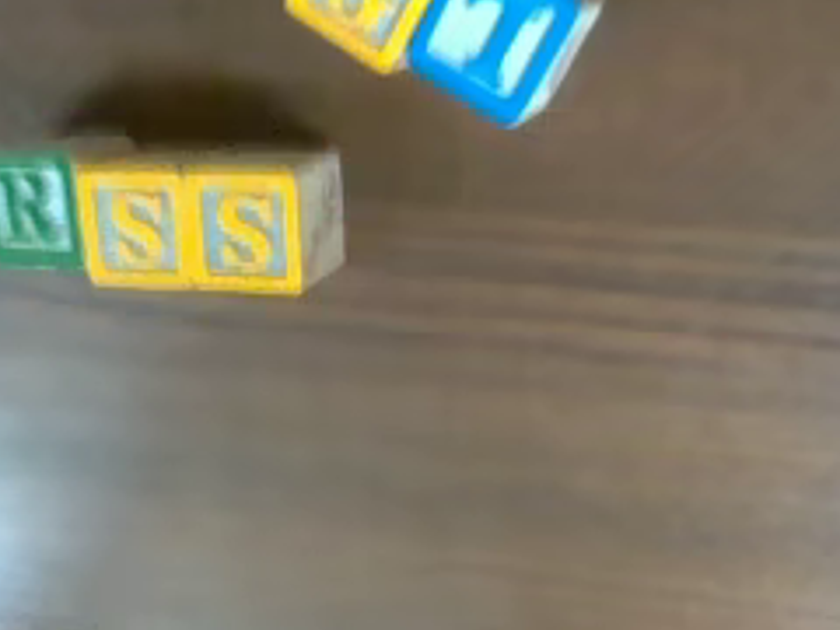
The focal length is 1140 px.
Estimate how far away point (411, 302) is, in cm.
30.6
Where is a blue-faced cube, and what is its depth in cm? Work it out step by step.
Location: (509, 22)
Endpoints: (437, 1), (566, 70)
Span in the image = √((566 − 437)² + (70 − 1)²) = 146 px
Actual span ≈ 3.2 cm
Depth = focal length × actual span / span in the image = 1140 × 3.2 / 146 = 25.0 cm
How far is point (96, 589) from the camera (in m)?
0.369
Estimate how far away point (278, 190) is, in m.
0.275
